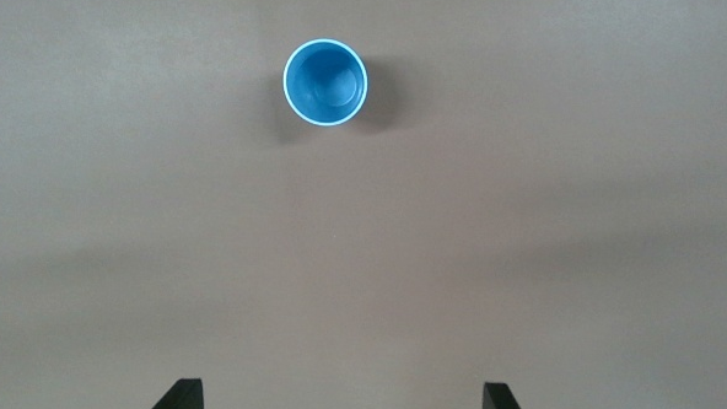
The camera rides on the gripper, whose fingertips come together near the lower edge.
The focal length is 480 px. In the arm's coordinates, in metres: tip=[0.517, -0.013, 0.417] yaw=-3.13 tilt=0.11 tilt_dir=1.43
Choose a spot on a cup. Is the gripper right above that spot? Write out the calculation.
Cup: pixel (324, 75)
Going straight down, the gripper lands at: (372, 190)
Gap right in the image ≈ -0.052 m
Gap up in the image ≈ 0.133 m
Image right, in the arm's axes = (cos(yaw), sin(yaw)) = (cos(-3.13), sin(-3.13)) = (-1.000, -0.012)
Image up, in the arm's axes = (-sin(yaw), cos(yaw)) = (0.012, -1.000)
Move = gap right × image right + gap up × image up = -0.052 × (-1.000, -0.012) + 0.133 × (0.012, -1.000) = (0.054, -0.132) m
Goal = tip + move = (0.517, -0.013) + (0.054, -0.132) = (0.571, -0.145) m
Length of the move = √(0.054² + (-0.132)²) = 0.143 m
Lined up (within 0.02 m)? 0.143 ≥ 0.02, so no
